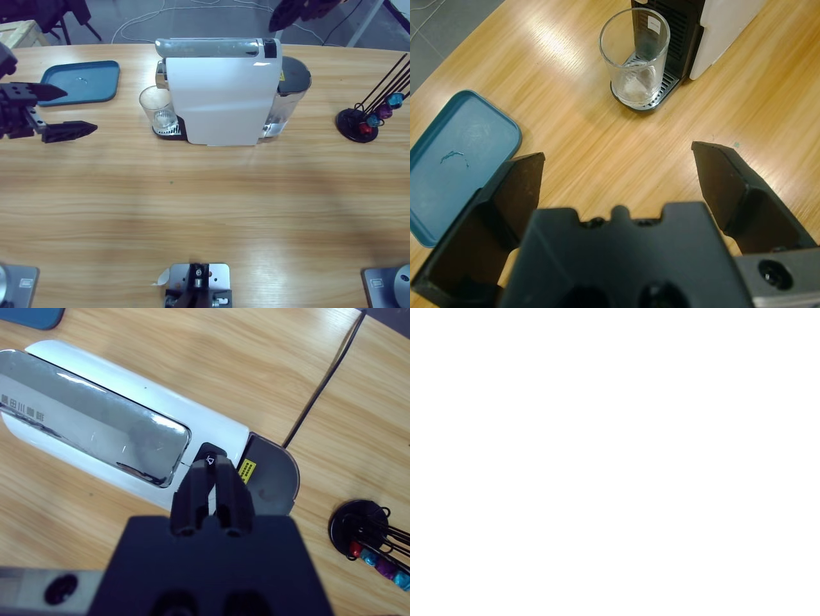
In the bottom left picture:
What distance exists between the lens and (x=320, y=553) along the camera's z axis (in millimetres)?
363

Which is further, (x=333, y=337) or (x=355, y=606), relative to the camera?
(x=355, y=606)

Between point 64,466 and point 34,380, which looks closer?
point 34,380

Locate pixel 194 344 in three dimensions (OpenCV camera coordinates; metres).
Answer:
(-0.029, -0.228, 0.343)

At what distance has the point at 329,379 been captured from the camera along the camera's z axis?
33.6cm

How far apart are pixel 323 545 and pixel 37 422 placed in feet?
1.470

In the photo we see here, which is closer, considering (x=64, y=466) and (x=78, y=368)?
(x=78, y=368)

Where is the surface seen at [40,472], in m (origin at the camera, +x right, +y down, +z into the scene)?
(-0.333, 0.003, 0.369)

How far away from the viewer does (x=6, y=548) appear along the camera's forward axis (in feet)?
1.259

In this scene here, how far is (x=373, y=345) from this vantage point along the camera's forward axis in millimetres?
330

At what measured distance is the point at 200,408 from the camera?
0.507ft

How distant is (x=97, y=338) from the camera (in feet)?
1.139

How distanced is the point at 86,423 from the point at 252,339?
328 mm

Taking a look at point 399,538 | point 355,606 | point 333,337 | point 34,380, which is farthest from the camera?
point 355,606

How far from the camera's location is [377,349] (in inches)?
13.01

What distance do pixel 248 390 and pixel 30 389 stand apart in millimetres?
302

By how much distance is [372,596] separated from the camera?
0.366 metres

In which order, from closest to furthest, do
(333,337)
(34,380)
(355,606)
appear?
(34,380), (333,337), (355,606)

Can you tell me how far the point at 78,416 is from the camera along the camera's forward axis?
139mm

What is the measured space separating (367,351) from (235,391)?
247 mm

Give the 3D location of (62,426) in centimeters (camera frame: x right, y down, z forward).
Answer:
(-11.1, -3.3, 14.1)

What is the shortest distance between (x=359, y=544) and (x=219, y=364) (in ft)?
1.297

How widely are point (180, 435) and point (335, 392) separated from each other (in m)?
0.339
